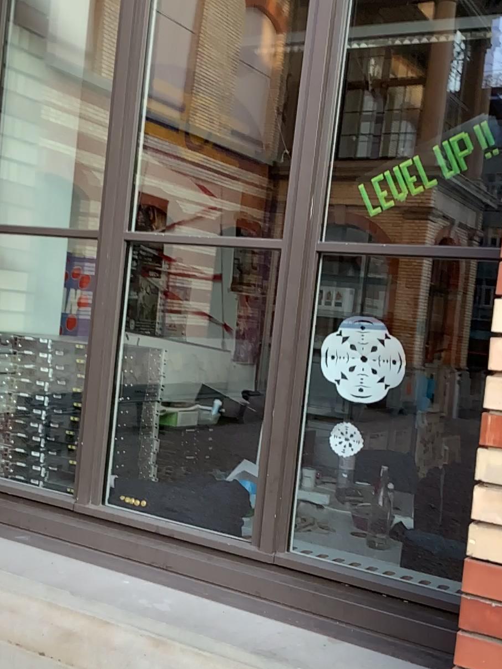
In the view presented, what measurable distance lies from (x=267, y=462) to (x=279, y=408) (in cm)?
14

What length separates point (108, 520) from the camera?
2392mm

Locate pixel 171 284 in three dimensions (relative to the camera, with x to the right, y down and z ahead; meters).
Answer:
(-0.41, -0.26, 4.51)

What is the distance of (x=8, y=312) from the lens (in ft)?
9.96

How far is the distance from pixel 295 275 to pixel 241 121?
3.00 m

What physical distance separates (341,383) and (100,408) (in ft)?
2.24

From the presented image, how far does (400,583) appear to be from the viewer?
2038mm

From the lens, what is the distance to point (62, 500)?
2501mm

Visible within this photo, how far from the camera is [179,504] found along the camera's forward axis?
2381 millimetres

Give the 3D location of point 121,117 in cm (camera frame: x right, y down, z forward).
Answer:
(-35, -58, 238)

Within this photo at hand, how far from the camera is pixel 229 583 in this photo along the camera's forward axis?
2.16 m

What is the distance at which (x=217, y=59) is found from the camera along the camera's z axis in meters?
4.88

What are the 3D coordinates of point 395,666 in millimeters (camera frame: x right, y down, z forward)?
(299, 687, 1829)

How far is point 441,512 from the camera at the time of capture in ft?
10.5

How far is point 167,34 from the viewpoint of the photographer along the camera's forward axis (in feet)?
14.5
